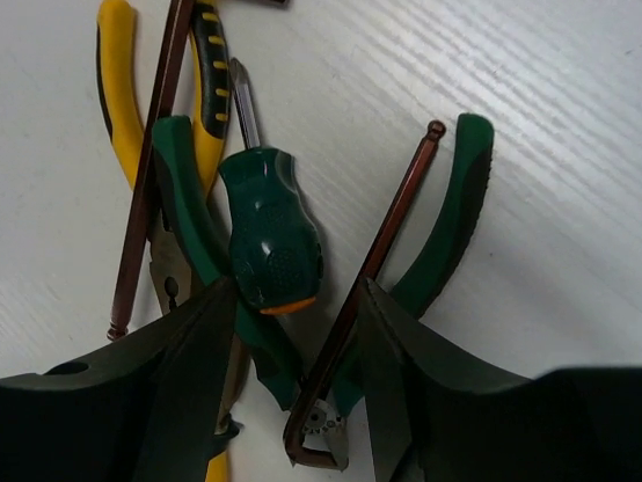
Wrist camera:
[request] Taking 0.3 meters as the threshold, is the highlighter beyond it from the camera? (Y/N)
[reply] I can't spot any highlighter.
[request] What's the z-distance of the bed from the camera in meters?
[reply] This photo doesn't show any bed.
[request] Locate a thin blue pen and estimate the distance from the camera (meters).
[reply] The camera can't see the thin blue pen from here.
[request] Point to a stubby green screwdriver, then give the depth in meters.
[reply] (274,229), 0.153 meters
